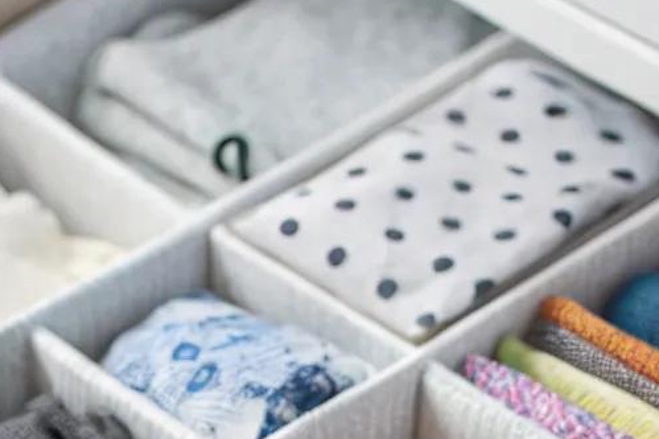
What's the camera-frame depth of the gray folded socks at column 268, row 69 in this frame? 4.9ft
